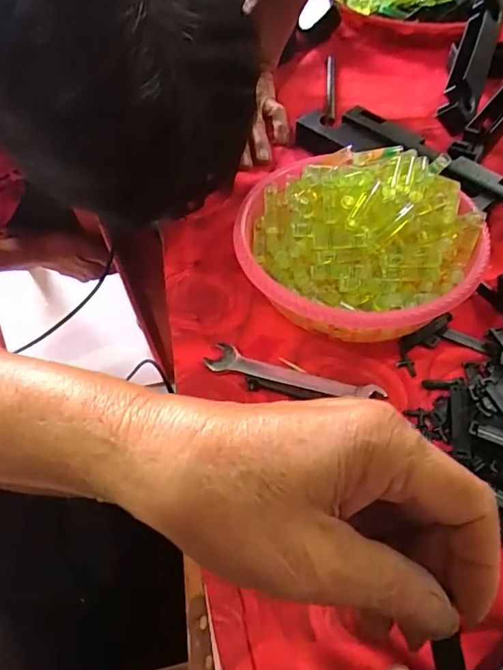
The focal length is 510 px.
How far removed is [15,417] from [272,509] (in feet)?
0.310

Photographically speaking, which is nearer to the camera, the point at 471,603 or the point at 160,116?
the point at 471,603

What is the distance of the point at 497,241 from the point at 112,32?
0.316 meters

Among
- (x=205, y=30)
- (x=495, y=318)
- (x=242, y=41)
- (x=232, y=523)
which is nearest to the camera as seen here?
(x=232, y=523)

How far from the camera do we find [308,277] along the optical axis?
345 mm

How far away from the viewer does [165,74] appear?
275mm

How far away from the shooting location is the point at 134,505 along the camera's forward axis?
162 mm

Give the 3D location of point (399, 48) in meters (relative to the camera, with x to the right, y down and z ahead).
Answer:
(0.181, -0.350, 0.611)

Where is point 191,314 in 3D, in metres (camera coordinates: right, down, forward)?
(-0.042, -0.014, 0.360)

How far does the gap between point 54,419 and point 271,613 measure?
0.151m

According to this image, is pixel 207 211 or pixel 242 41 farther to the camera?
pixel 207 211

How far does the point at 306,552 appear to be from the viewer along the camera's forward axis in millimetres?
153

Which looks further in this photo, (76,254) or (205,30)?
(76,254)

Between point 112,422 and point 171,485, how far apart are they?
3.1 centimetres

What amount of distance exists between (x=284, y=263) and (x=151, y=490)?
0.211 metres

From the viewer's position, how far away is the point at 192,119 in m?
0.311

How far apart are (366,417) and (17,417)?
0.390ft

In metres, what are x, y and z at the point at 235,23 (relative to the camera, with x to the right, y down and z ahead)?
(-0.009, -0.181, 0.295)

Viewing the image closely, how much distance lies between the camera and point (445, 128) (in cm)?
49.9

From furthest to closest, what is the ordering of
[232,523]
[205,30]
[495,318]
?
[495,318] > [205,30] > [232,523]

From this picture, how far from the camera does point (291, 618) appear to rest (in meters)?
0.247

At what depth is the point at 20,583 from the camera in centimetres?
32.4

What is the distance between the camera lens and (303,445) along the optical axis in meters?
0.159
